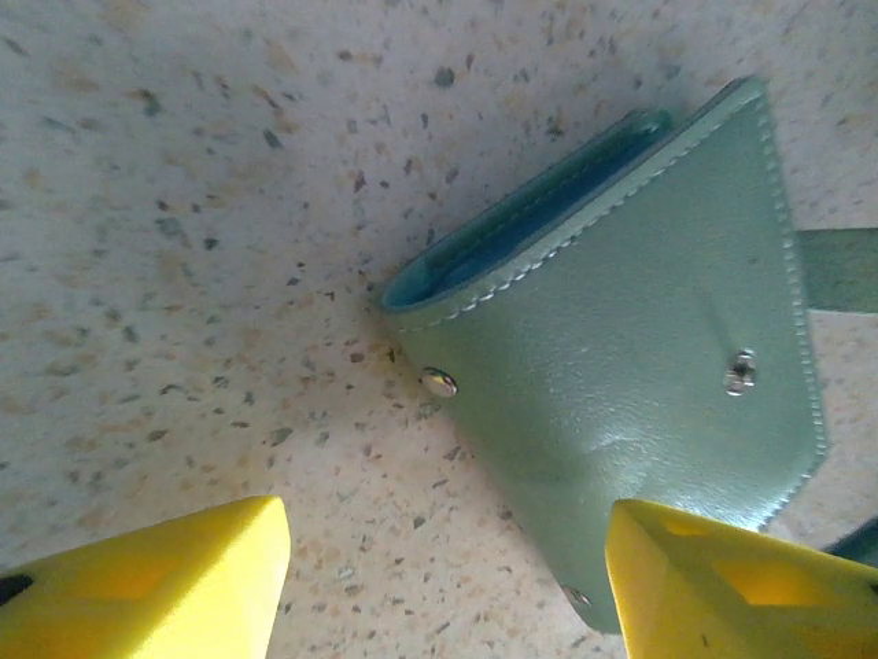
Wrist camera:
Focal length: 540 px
Width of the wallet seen at (618, 371) greater than 0.2m? Answer yes or no.
=> No
